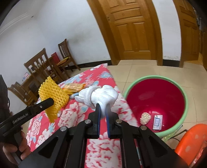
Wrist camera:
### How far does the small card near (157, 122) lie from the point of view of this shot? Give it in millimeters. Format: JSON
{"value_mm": 324}

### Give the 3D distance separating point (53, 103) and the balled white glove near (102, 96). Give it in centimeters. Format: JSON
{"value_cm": 11.9}

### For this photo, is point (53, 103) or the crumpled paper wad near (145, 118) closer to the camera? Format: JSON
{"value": "point (53, 103)"}

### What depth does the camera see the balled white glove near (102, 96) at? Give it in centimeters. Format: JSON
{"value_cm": 12.5}

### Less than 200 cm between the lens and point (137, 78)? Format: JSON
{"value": true}

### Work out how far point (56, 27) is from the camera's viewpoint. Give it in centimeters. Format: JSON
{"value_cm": 137.1}

